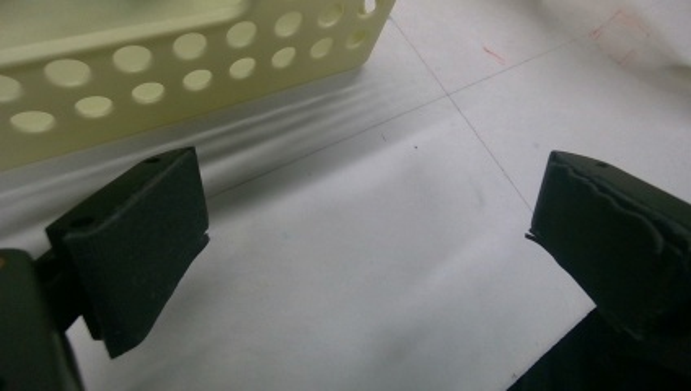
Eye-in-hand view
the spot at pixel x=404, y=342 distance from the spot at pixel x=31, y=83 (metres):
0.129
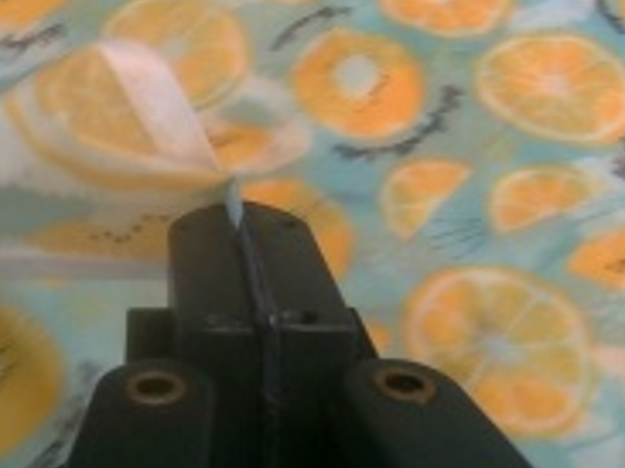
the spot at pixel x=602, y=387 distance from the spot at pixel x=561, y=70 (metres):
0.114
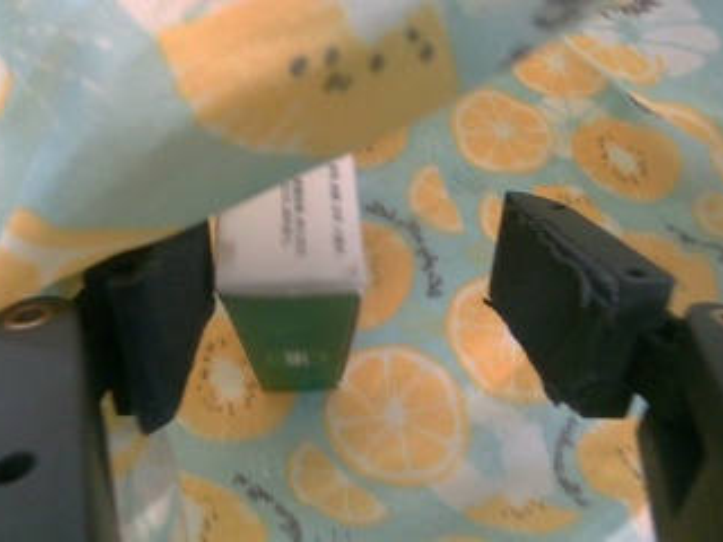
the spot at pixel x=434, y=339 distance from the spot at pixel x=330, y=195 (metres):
0.101
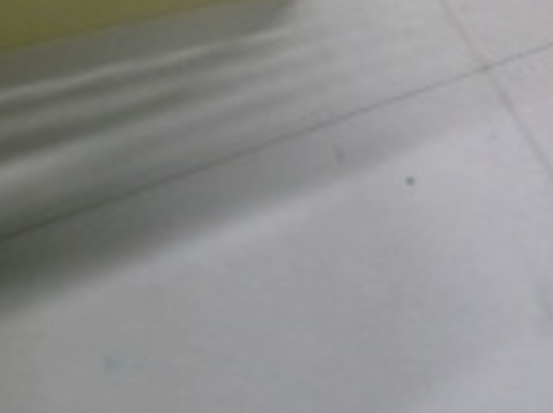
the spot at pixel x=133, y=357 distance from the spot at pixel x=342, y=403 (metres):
0.035
